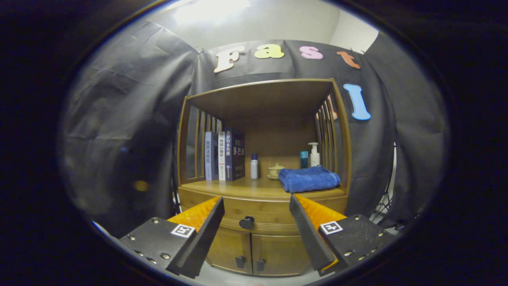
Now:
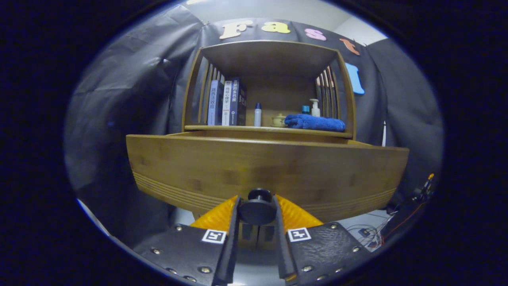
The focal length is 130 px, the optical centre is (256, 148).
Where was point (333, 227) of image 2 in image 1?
on the gripper
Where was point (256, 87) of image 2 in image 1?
[253, 131]
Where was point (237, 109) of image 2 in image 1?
[232, 163]
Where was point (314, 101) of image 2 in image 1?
[313, 144]
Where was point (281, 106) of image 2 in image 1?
[280, 151]
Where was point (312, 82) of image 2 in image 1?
[311, 118]
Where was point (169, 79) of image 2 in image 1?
[169, 124]
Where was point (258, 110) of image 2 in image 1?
[254, 161]
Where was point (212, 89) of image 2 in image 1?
[206, 142]
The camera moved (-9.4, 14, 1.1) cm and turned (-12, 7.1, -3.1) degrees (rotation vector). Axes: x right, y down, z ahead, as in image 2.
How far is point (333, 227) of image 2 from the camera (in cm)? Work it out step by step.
In image 1: it moves with the camera, so can't triangulate
Depth ≈ 6.2 cm
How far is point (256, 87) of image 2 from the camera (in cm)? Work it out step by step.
In image 1: (253, 131)
Lens distortion: too large to triangulate
Depth ≈ 66.2 cm
